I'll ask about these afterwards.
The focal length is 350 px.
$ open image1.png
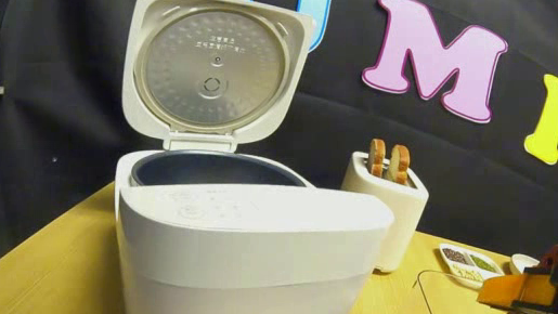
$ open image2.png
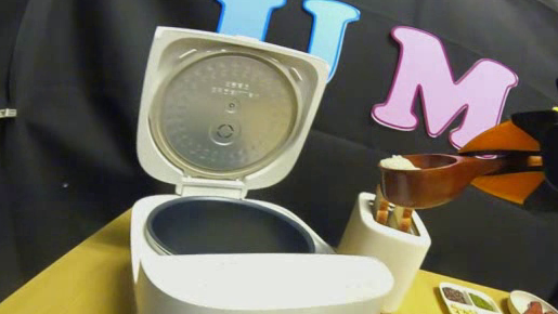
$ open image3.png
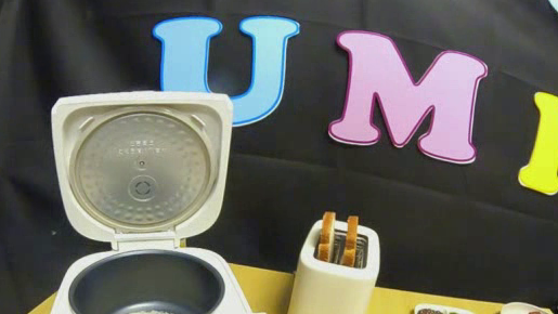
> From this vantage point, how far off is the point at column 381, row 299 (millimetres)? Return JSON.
{"estimate_mm": 651}
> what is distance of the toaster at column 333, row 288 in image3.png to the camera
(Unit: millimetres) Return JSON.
{"estimate_mm": 457}
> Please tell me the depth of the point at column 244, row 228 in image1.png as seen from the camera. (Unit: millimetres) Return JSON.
{"estimate_mm": 205}
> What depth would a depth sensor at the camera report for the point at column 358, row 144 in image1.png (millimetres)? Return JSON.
{"estimate_mm": 801}
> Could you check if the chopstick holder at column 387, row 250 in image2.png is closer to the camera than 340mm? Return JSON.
{"estimate": false}
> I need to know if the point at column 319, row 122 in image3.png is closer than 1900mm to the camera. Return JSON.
{"estimate": true}
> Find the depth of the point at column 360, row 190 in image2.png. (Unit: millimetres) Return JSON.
{"estimate_mm": 807}
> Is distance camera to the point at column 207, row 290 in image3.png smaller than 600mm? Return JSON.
{"estimate": true}
